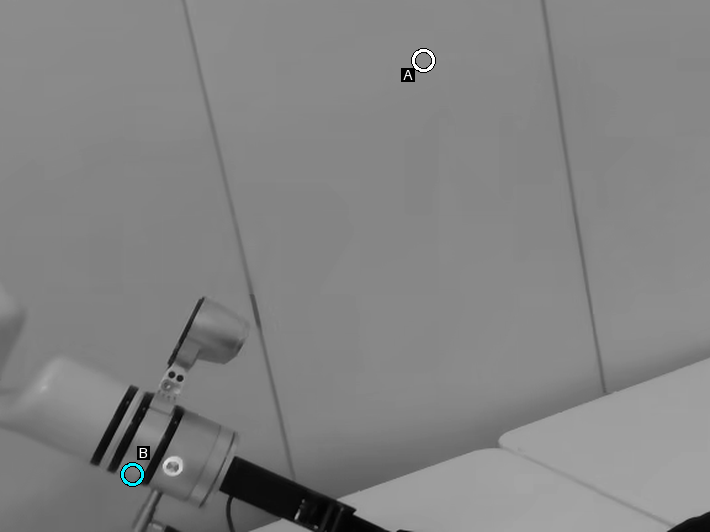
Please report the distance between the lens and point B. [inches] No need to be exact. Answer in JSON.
{"estimate_in": 19}
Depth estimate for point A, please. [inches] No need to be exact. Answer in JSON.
{"estimate_in": 32}
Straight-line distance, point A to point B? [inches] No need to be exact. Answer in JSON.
{"estimate_in": 21}
